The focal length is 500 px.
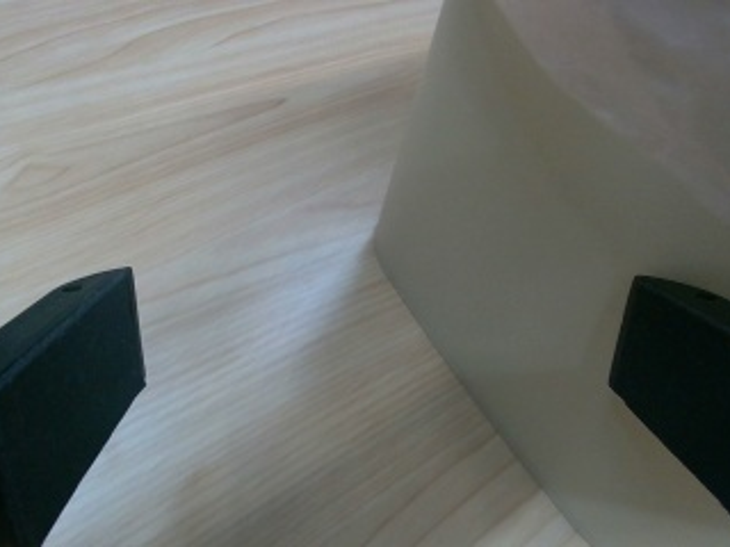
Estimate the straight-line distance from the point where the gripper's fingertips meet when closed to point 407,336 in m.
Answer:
0.052

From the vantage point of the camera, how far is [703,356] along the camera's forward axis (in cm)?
7.6

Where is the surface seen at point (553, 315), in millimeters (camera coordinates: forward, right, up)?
(107, 39, -9)

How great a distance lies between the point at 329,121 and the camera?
0.699 feet

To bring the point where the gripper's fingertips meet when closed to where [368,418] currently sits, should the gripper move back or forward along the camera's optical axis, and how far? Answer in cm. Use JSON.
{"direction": "forward", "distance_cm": 3.1}

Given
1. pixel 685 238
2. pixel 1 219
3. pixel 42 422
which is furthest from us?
pixel 1 219

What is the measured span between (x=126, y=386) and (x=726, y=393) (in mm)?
92

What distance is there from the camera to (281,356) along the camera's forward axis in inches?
5.87

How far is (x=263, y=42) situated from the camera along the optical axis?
235mm

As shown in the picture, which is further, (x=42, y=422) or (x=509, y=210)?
(x=509, y=210)

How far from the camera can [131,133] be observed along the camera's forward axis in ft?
0.608

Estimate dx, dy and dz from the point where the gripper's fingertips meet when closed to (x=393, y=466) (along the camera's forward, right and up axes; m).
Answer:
(0.025, 0.006, -0.046)

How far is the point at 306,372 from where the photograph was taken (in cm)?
14.8

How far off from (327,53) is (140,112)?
96 mm

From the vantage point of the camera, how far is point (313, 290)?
6.48 inches

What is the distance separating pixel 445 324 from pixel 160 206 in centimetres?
10.5

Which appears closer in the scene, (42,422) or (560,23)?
(42,422)

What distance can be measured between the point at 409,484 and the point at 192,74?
186mm

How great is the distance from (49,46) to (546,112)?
21.2 centimetres

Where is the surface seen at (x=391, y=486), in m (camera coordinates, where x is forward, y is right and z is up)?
(0.136, 0.007, -0.058)

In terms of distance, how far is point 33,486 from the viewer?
58mm

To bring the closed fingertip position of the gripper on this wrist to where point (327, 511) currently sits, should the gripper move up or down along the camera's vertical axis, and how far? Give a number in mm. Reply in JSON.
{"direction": "down", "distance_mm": 55}

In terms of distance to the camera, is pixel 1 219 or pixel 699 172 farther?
pixel 1 219

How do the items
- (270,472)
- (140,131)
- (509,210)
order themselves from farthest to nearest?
(140,131) > (270,472) > (509,210)

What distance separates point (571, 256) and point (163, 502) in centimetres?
11.1

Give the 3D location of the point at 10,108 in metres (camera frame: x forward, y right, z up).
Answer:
(0.179, -0.136, 0.063)

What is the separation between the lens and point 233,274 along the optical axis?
16.1 centimetres
